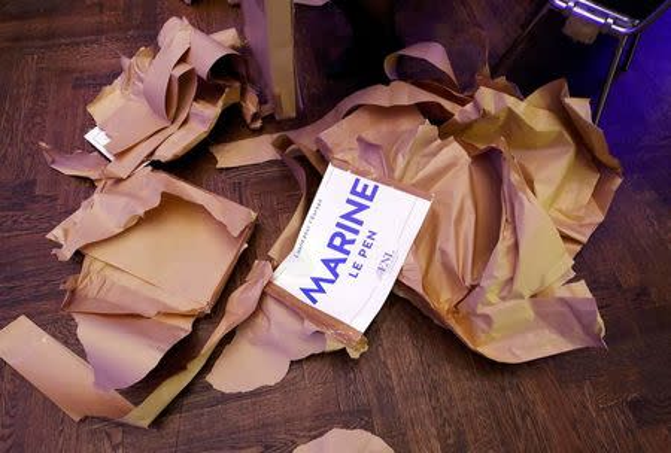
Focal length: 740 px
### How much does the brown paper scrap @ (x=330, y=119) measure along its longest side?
47 centimetres

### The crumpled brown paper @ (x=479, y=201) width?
60 centimetres

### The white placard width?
25 centimetres

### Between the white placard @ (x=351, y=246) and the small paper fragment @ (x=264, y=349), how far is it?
24 centimetres

